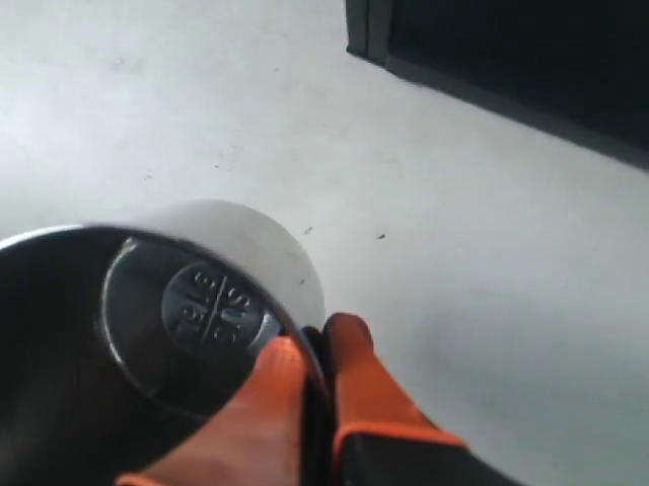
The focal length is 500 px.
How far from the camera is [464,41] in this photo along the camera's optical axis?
256 millimetres

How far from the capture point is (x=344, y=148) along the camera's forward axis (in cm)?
27.1

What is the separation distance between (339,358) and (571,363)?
20.2 cm

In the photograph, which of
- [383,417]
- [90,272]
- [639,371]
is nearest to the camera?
[383,417]

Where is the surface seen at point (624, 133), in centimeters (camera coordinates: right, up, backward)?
(14.5, 4.3, -24.3)

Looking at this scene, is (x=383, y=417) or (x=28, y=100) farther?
(x=28, y=100)

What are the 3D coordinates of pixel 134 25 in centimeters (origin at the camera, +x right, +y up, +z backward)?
(-10.8, 11.3, -28.9)

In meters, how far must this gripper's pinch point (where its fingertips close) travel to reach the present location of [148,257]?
0.06

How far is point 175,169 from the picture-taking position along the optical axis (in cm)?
28.4

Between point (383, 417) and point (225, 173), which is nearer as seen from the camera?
point (383, 417)

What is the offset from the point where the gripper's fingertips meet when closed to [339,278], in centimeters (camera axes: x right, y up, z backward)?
(0.9, 0.1, -14.9)

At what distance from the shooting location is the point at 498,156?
0.853ft

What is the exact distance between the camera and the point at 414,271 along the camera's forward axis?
26.3 cm

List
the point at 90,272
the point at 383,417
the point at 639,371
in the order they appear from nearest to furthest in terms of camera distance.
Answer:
the point at 383,417 < the point at 90,272 < the point at 639,371

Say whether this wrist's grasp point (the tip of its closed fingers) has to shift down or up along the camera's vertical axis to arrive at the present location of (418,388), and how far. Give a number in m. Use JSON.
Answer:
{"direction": "down", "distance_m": 0.055}

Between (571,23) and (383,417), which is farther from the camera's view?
(571,23)

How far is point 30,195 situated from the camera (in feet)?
0.97

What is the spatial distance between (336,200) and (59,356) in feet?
0.54

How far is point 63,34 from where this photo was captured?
295mm

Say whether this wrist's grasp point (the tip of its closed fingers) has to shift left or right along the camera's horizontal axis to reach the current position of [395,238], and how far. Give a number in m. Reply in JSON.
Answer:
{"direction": "right", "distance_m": 0.039}

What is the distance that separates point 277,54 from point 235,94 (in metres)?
0.03

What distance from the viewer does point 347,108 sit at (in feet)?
0.89

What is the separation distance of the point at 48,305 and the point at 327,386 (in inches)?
3.02

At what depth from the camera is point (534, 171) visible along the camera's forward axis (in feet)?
0.84

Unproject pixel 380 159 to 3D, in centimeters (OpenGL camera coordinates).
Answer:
(3.1, 3.4, -26.9)

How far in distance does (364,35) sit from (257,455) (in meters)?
0.22

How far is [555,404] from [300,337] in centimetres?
20.8
